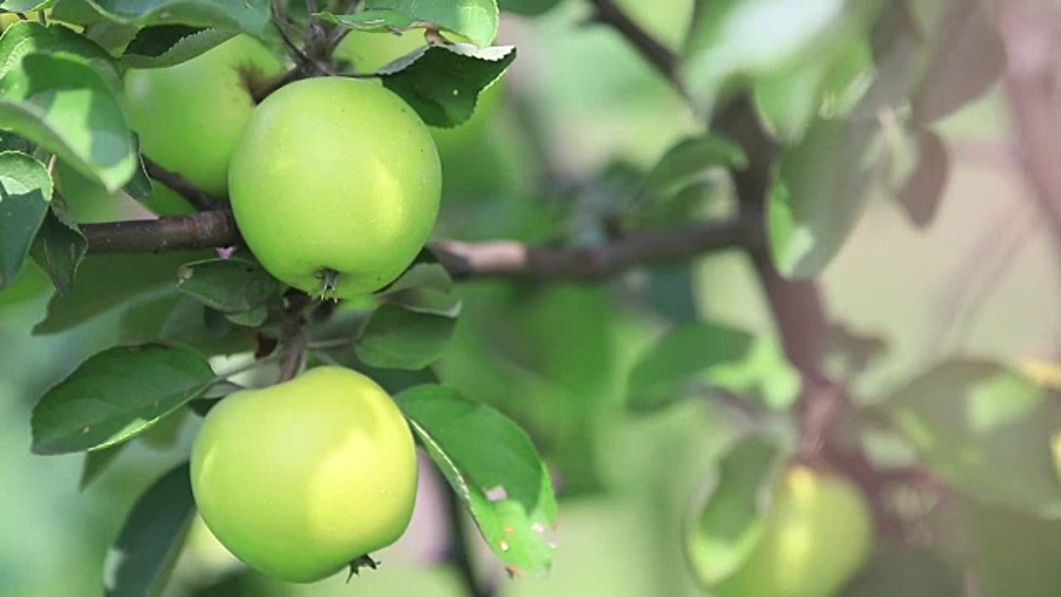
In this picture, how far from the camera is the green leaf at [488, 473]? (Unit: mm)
699 mm.

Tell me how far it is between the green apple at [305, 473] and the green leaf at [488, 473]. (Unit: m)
0.073 m.

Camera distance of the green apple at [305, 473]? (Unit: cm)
64.9 cm.

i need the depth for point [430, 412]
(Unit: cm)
70.4 cm.

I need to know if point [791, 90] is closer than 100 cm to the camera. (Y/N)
Y.

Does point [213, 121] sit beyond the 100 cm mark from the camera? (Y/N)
N.

